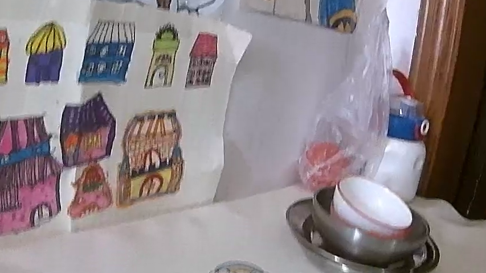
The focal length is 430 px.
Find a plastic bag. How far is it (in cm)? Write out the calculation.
Pixel: (346, 137)
Opposite edges: (332, 93), (388, 118)
Size in pixels = sqrt((388 - 332)**2 + (118 - 93)**2) = 61 px
Real size ~ 8.4 cm
Distance from the camera = focal length * real size / size in pixels = 430 * 8.4 / 61 = 59.2 cm
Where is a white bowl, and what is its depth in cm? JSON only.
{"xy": [366, 203], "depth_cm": 41.7}
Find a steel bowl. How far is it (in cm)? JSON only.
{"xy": [356, 245], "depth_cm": 38.1}
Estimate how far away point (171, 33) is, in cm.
41.1
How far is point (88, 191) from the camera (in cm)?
40.9
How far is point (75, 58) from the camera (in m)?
0.349
